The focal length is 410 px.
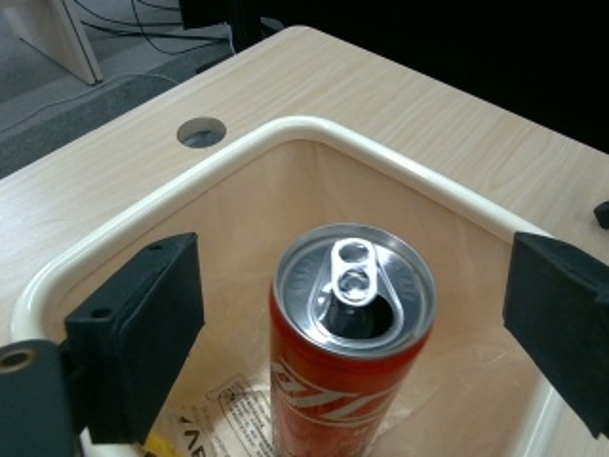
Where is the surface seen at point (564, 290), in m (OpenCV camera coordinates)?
(0.049, 0.012, 0.076)

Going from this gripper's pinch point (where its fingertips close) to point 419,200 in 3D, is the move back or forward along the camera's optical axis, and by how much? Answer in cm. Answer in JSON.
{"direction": "forward", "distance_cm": 7.8}

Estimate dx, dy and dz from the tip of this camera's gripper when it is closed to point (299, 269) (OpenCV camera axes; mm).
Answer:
(-16, 5, 17)

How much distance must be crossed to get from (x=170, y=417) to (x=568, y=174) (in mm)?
407

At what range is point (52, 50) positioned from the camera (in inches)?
64.83

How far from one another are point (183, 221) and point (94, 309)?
119mm

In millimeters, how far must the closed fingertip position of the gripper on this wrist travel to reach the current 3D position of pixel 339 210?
116

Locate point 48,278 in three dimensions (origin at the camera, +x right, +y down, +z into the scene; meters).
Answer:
(-0.086, 0.017, 0.142)

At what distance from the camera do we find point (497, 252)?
0.587ft

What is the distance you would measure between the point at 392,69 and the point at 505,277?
1.278 ft

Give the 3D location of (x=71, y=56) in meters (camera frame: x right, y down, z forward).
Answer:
(-0.852, -0.631, 1.544)

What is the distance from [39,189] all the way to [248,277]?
0.826 ft

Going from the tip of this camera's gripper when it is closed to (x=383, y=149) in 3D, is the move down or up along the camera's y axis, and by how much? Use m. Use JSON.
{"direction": "up", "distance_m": 0.044}

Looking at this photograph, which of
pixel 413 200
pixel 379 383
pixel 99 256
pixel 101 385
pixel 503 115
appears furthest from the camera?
pixel 503 115

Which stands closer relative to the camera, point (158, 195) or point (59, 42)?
point (158, 195)

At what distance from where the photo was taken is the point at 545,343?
8.2 centimetres

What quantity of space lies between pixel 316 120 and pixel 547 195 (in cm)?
28.5

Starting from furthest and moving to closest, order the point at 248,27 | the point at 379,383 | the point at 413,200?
1. the point at 248,27
2. the point at 413,200
3. the point at 379,383

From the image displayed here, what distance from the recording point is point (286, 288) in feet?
0.438

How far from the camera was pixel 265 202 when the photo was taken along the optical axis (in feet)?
0.721

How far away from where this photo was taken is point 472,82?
2.733ft

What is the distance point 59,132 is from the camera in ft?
4.704

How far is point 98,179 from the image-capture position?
38.6 cm

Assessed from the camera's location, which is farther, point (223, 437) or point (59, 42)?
point (59, 42)

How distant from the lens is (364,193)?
0.210 m

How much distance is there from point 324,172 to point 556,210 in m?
0.268

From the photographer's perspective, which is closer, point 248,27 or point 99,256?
point 99,256
